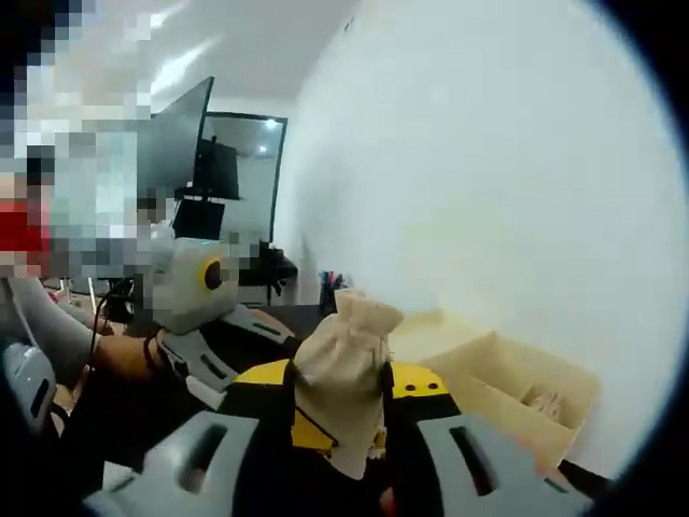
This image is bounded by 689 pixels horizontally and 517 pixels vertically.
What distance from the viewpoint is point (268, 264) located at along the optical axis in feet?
4.557

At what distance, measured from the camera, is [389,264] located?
588 millimetres

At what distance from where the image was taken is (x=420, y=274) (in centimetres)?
48.3

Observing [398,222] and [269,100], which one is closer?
[398,222]

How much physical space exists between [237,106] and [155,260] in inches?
105.72

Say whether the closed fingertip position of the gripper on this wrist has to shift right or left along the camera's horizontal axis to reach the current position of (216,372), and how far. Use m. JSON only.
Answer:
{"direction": "left", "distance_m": 0.089}

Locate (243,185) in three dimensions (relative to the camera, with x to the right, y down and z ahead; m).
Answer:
(-1.074, -0.788, 2.236)

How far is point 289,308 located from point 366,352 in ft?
2.137

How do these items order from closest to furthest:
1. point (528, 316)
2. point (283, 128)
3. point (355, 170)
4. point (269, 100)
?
point (528, 316) → point (355, 170) → point (269, 100) → point (283, 128)

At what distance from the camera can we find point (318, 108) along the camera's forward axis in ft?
4.007

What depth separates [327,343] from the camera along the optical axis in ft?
0.347

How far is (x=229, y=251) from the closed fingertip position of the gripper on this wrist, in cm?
12.2

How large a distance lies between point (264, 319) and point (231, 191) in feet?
4.025

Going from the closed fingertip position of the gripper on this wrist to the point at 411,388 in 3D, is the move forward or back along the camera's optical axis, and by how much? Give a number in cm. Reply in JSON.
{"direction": "back", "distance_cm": 4.9}

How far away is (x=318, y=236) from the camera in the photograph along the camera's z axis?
1097 millimetres

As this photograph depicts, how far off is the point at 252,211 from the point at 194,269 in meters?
2.397

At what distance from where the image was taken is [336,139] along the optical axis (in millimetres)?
935

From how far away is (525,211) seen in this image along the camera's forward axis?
0.262 meters

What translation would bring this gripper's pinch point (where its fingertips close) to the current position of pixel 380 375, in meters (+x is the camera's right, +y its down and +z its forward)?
(0.007, 0.002, -0.028)

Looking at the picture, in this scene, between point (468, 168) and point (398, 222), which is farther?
point (398, 222)

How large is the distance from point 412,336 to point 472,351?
0.090 m

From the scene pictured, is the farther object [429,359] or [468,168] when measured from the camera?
[468,168]

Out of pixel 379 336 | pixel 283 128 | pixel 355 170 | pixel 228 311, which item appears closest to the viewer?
pixel 379 336

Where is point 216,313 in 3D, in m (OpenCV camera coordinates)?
(-0.102, 0.046, 0.162)

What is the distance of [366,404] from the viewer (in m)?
0.096

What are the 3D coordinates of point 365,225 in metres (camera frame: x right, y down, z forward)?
(0.072, -0.101, 0.703)

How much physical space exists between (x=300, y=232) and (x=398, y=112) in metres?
0.978
